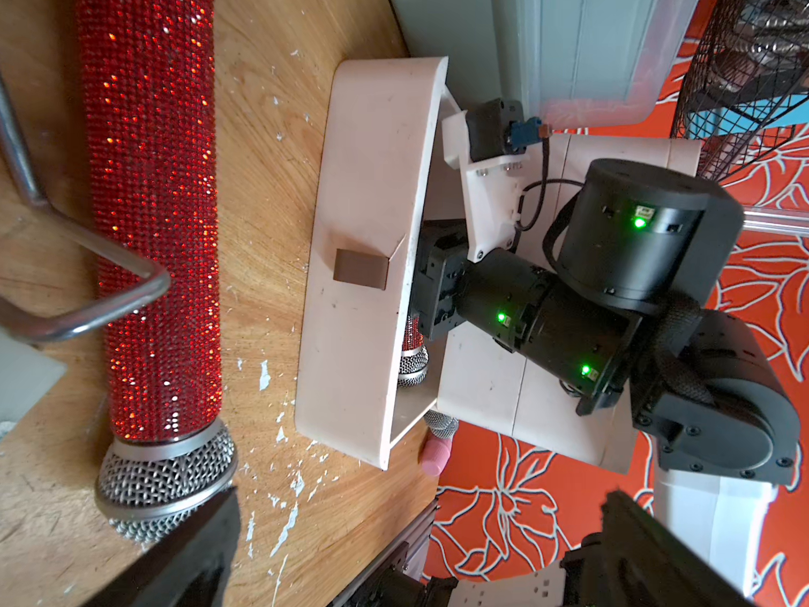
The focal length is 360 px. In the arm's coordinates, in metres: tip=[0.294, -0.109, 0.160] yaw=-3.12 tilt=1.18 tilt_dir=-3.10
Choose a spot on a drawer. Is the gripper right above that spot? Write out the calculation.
Drawer: at (364, 214)
Spot straight below the gripper: (126, 391)
Error right in the image: about 0.152 m
Error up in the image: about 0.032 m
Image right, in the arm's axes = (cos(yaw), sin(yaw)) = (cos(-3.12), sin(-3.12)) = (-1.000, -0.022)
Image up, in the arm's axes = (-sin(yaw), cos(yaw)) = (0.022, -1.000)
Move = error right * image right + error up * image up = 0.152 * (-1.000, -0.022) + 0.032 * (0.022, -1.000) = (-0.151, -0.035) m
Goal = tip + move = (0.294, -0.109) + (-0.151, -0.035) = (0.143, -0.144) m
Length of the move = sqrt((-0.151)^2 + (-0.035)^2) = 0.155 m
Lined up (within 0.02 m)? 0.155 >= 0.02, so no
